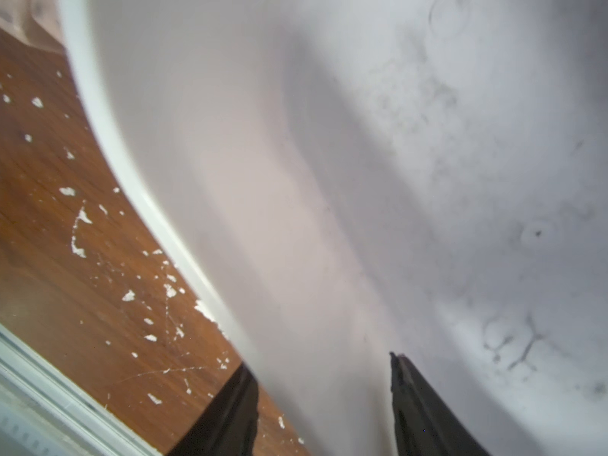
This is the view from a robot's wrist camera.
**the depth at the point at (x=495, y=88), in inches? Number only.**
3.1

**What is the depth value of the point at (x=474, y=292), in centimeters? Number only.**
10.0

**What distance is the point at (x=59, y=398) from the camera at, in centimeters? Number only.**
20.9

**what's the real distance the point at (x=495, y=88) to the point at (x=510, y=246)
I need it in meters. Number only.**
0.052

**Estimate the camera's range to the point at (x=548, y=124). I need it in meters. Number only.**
0.080

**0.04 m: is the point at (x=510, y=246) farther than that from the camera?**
Yes

